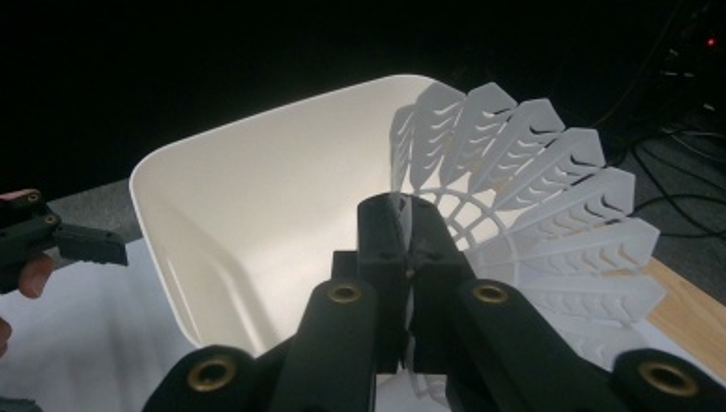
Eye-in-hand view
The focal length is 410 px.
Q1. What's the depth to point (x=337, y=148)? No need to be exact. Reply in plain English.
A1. The distance from the camera to point (x=337, y=148) is 38cm.

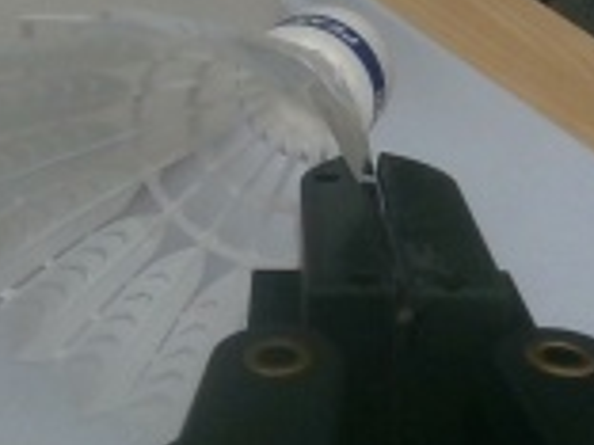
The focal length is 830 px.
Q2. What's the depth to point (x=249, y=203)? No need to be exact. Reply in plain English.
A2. The distance from the camera to point (x=249, y=203) is 16cm.

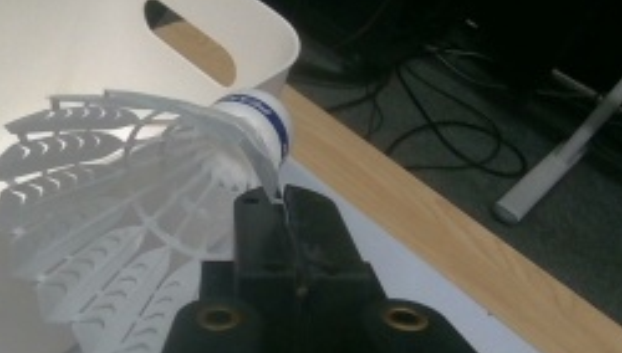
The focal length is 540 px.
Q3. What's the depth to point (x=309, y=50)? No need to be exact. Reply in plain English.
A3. The distance from the camera to point (x=309, y=50) is 170cm.

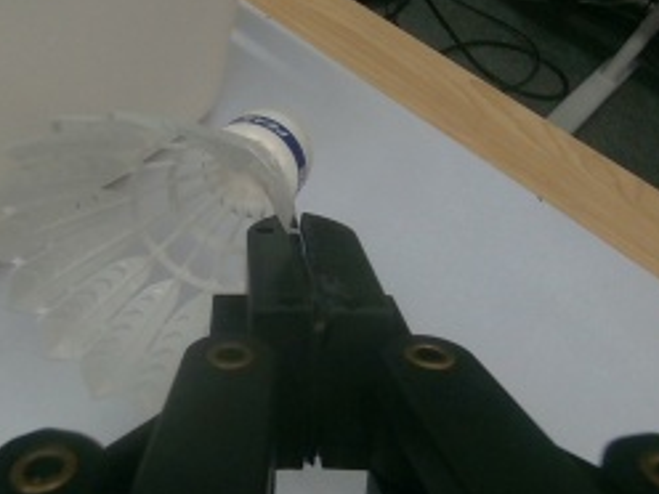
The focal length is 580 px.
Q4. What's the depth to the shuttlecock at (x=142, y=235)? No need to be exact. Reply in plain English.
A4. The distance from the camera to the shuttlecock at (x=142, y=235) is 15cm.

